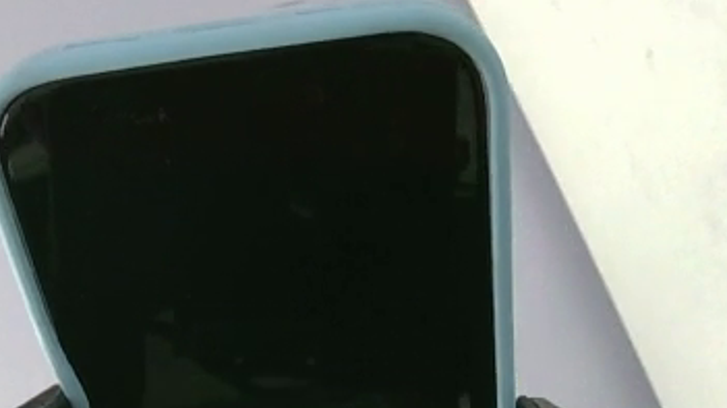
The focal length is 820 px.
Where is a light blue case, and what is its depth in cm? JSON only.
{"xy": [284, 27], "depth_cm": 10.2}
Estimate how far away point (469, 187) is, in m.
0.11
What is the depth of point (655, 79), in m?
0.47
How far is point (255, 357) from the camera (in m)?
0.13
